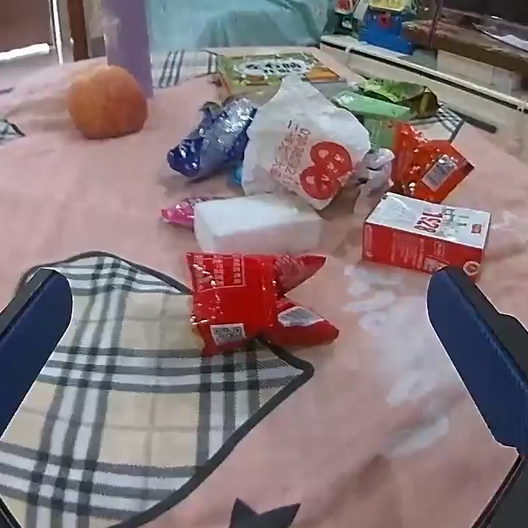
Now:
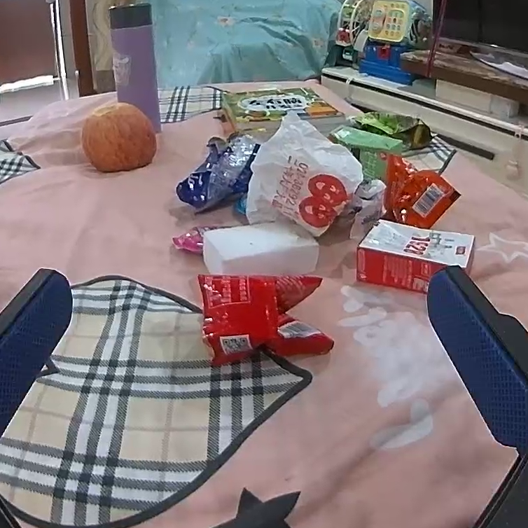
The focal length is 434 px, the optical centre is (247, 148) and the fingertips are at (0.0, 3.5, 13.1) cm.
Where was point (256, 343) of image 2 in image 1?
[250, 332]
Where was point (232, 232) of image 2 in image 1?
[226, 205]
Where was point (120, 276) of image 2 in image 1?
[103, 253]
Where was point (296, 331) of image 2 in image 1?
[296, 319]
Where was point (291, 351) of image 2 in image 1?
[290, 341]
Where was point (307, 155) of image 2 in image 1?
[309, 120]
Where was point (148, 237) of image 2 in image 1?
[135, 209]
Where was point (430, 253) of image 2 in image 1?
[443, 230]
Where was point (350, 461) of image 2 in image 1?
[355, 468]
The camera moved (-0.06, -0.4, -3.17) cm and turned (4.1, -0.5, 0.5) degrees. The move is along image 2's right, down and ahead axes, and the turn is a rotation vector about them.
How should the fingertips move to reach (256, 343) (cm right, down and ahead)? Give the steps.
Same point in image 1: (250, 332)
Lens distortion: too large to triangulate
Depth ≈ 22.1 cm
Right of the camera ≈ 0.5 cm
Down from the camera ≈ 10.7 cm
From the fingertips = (right, down, depth) - fingertips = (0.5, 10.7, 22.1) - (0.0, 3.5, 13.1) = (0.5, 7.2, 9.0) cm
Would closing now pinch that exact spot? no
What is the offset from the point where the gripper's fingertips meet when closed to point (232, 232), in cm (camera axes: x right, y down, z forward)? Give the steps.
Same point in image 1: (226, 205)
Lens distortion: small
Corrected for the turn = (226, 205) rotated by (-4.1, 0.5, -0.5) degrees = (230, 237)
Parallax in y = 237 - 232 = 5 px, too small to triangulate
Depth ≈ 32.9 cm
Right of the camera = (x - centre x) × depth / focal length = (232 - 247) × 32.9 / 434 = -1.1 cm
Down from the camera = (y - centre y) × depth / focal length = (232 - 148) × 32.9 / 434 = 6.4 cm
From the fingertips = (right, down, depth) - fingertips = (-1.1, 6.4, 32.9) - (0.0, 3.5, 13.1) = (-1.1, 2.9, 19.8) cm
Would closing now pinch that exact spot? no
